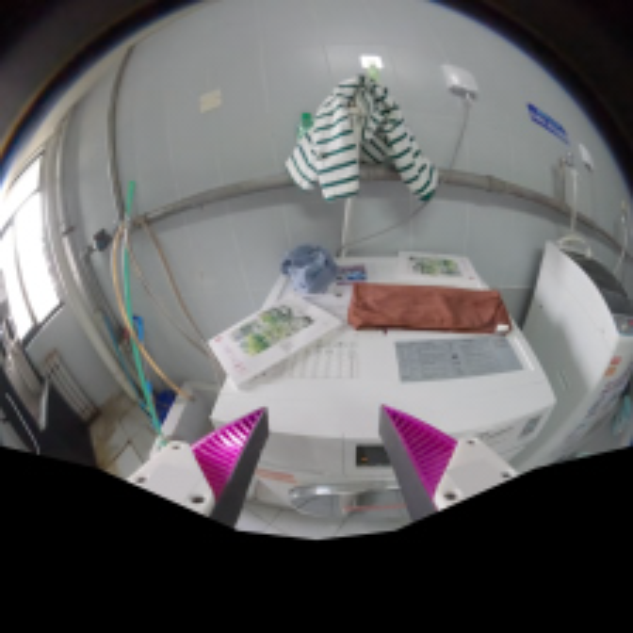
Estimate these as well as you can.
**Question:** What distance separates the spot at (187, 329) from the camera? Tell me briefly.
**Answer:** In camera coordinates, the spot at (187, 329) has a depth of 1136 millimeters.

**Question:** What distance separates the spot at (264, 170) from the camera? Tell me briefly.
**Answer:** In camera coordinates, the spot at (264, 170) has a depth of 681 millimeters.

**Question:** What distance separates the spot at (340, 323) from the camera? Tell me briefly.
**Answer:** In camera coordinates, the spot at (340, 323) has a depth of 487 millimeters.

